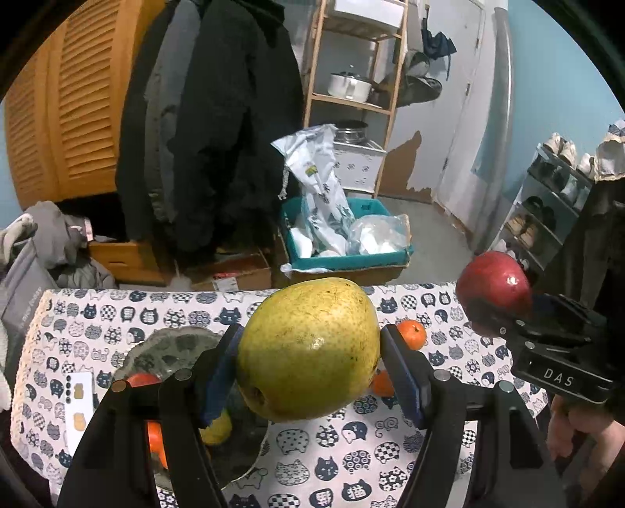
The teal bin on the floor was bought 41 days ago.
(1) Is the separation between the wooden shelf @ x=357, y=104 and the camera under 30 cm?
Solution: no
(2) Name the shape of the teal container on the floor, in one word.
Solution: Rectangular
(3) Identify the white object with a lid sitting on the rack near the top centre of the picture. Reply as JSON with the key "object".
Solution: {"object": "cooking pot"}
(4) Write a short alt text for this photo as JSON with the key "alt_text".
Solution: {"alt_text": "A gripper holds a yellow-green fruit above a table covered with a cat-patterned cloth, with coats, a rack and shoes in the background."}
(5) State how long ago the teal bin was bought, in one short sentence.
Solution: The teal bin was bought 41 days ago.
